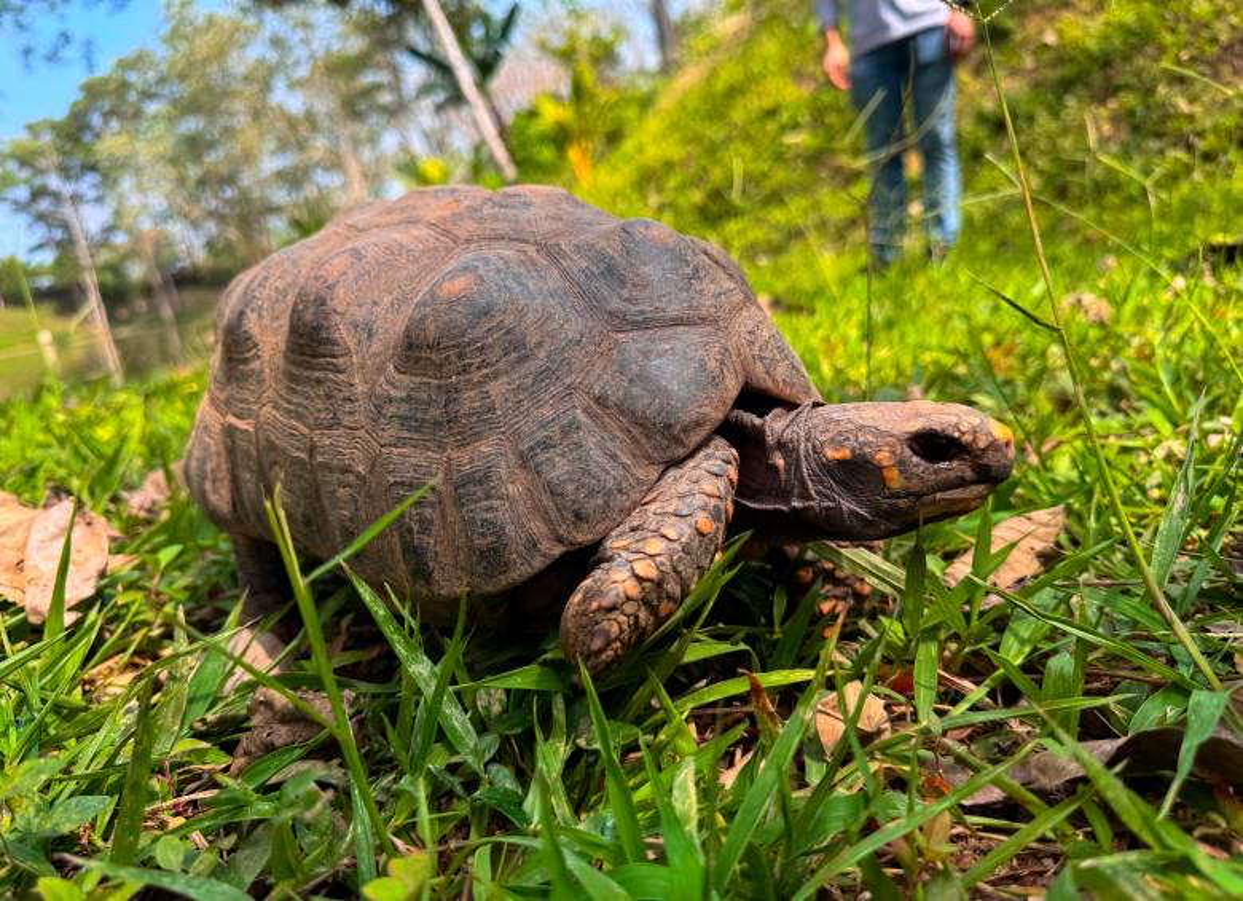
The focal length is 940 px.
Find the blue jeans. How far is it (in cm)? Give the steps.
Position in the image: (890, 137)
Endpoints: (897, 254), (905, 39)
Apparent size = √((905 - 897)² + (254 - 39)²) = 215 px
Real size ≈ 88.0 cm
Distance from the camera = focal length · real size / apparent size = 940 · 88.0 / 215 = 384.7 cm
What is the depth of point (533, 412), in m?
1.399
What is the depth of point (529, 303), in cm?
145.1
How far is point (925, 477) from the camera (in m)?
1.360
